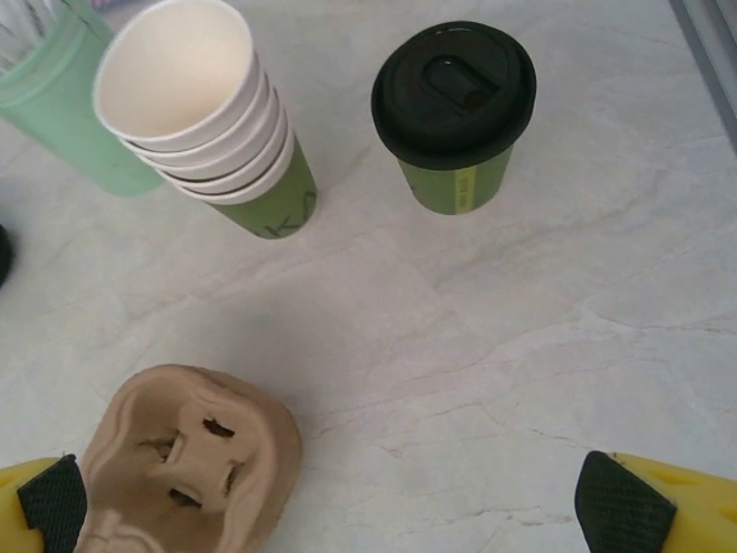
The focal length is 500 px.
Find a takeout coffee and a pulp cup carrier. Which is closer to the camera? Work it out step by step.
Takeout coffee: pixel (456, 112), depth ≈ 26.0 cm
Pulp cup carrier: pixel (187, 483), depth ≈ 31.0 cm
Comparison: 26.0 < 31.0
Answer: takeout coffee
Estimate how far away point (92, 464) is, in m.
0.283
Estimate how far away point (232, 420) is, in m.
0.291
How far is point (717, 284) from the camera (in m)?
0.314
